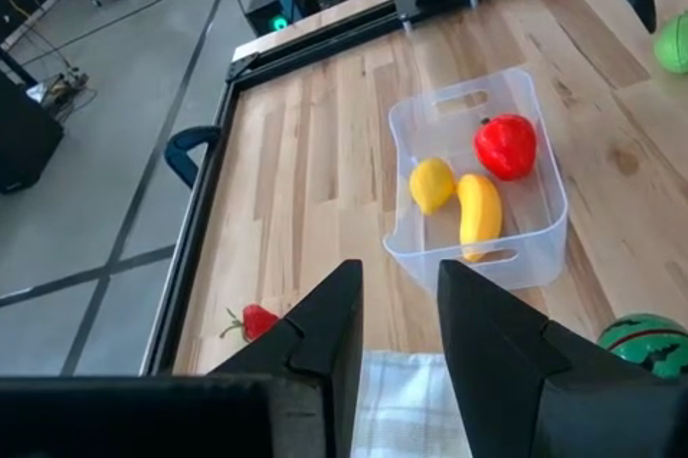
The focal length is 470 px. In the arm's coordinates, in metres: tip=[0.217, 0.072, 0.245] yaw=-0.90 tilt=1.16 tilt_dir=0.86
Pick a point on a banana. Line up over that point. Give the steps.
Banana: at (480, 198)
Going straight down, the gripper lands: below the picture
Error right in the picture ≈ 0.005 m
Error up in the picture ≈ 0.244 m
Picture right, in the arm's axes = (cos(yaw), sin(yaw)) = (cos(-0.90), sin(-0.90)) = (0.622, -0.783)
Picture up, in the arm's axes = (-sin(yaw), cos(yaw)) = (0.783, 0.622)
Move = error right * picture right + error up * picture up = 0.005 * (0.622, -0.783) + 0.244 * (0.783, 0.622) = (0.194, 0.148) m
New position = tip + move = (0.217, 0.072) + (0.194, 0.148) = (0.411, 0.220) m
Distance to move = sqrt(0.194^2 + 0.148^2) = 0.244 m
Lined up before the move (within 0.02 m)? 0.244 >= 0.02, so no
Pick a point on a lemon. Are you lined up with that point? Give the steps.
Lemon: at (431, 185)
Going straight down, the gripper lands: below the picture
Error right in the picture ≈ -0.040 m
Error up in the picture ≈ 0.278 m
Picture right, in the arm's axes = (cos(yaw), sin(yaw)) = (cos(-0.90), sin(-0.90)) = (0.622, -0.783)
Picture up, in the arm's axes = (-sin(yaw), cos(yaw)) = (0.783, 0.622)
Move = error right * picture right + error up * picture up = -0.040 * (0.622, -0.783) + 0.278 * (0.783, 0.622) = (0.193, 0.204) m
New position = tip + move = (0.217, 0.072) + (0.193, 0.204) = (0.410, 0.276) m
Distance to move = sqrt(0.193^2 + 0.204^2) = 0.281 m
Lined up (within 0.02 m)? 0.281 >= 0.02, so no
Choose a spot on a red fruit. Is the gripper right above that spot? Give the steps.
Red fruit: at (504, 138)
Going straight down, the gripper lands: below the picture
Error right in the picture ≈ 0.040 m
Error up in the picture ≈ 0.286 m
Picture right, in the arm's axes = (cos(yaw), sin(yaw)) = (cos(-0.90), sin(-0.90)) = (0.622, -0.783)
Picture up, in the arm's axes = (-sin(yaw), cos(yaw)) = (0.783, 0.622)
Move = error right * picture right + error up * picture up = 0.040 * (0.622, -0.783) + 0.286 * (0.783, 0.622) = (0.249, 0.147) m
New position = tip + move = (0.217, 0.072) + (0.249, 0.147) = (0.466, 0.219) m
Distance to move = sqrt(0.249^2 + 0.147^2) = 0.289 m
Lined up (within 0.02 m)? 0.289 >= 0.02, so no
